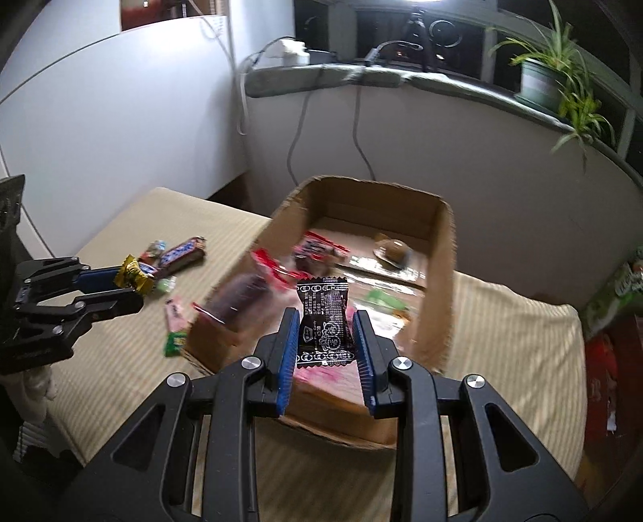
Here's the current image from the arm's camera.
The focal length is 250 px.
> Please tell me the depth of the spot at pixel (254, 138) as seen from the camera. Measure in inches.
Its depth is about 25.3 inches.
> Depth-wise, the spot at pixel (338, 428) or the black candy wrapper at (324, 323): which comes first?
Should be the black candy wrapper at (324, 323).
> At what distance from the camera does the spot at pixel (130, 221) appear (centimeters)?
Maybe 36.9 centimeters.
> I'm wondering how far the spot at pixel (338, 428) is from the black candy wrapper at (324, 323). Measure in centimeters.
10.5 centimeters or so.
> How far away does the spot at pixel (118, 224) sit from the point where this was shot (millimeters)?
The depth is 368 millimeters.
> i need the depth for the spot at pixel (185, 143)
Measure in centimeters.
I'd say 50.9 centimeters.
